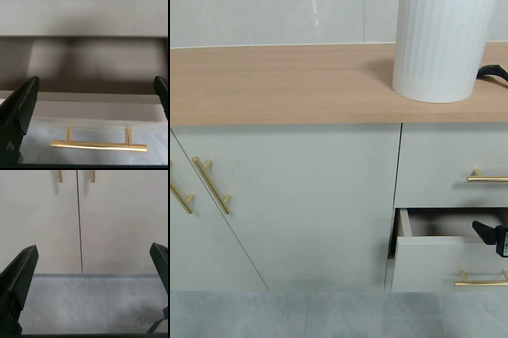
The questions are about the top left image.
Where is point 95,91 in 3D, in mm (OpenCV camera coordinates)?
(25, 16, 339)

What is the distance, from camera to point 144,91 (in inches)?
12.79

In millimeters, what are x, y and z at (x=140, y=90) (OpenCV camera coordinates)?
(121, 13, 327)

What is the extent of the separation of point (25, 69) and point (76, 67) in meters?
0.116

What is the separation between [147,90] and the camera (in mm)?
325

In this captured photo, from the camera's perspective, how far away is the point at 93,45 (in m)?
0.376

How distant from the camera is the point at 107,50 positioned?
0.366m

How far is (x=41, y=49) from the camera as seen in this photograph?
0.382 m

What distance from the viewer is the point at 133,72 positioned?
0.340 metres

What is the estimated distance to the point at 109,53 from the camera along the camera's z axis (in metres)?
0.362

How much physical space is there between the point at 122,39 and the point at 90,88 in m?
0.145

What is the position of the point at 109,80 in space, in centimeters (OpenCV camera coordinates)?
(5.7, -0.9, 34.1)

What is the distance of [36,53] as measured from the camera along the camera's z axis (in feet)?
1.242

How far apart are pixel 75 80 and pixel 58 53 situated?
8.1 cm

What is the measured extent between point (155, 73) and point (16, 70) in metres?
0.294

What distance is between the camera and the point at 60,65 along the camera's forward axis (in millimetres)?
366

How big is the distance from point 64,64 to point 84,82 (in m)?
0.069

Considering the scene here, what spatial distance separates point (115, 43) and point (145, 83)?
0.396 ft
